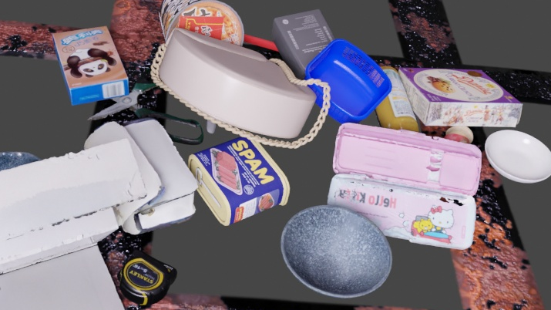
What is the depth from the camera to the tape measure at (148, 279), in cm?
83.8
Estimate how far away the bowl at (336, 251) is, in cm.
87.3
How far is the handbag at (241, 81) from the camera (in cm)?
98.8
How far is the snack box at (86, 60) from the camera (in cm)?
107.6
